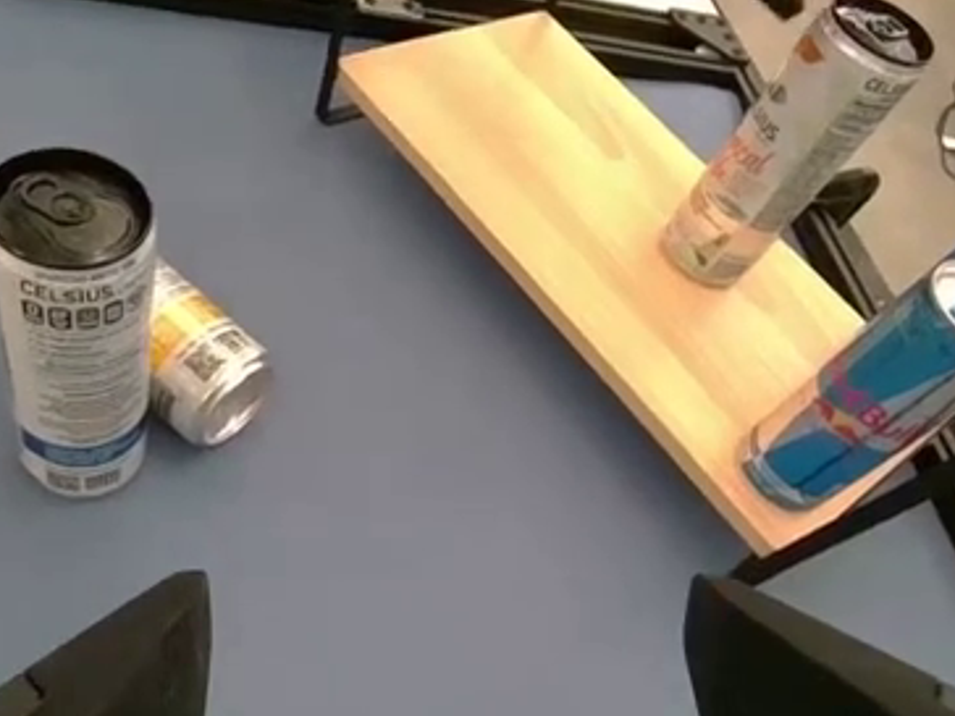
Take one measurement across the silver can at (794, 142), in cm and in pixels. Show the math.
Actual size ≈ 5.2 cm
Edge pixels: (753, 108), (832, 173)
Size in the image = √((832 - 753)² + (173 - 108)²) = 102 px
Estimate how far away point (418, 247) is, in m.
0.526
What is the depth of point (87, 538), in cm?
38.0
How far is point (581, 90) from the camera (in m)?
0.581
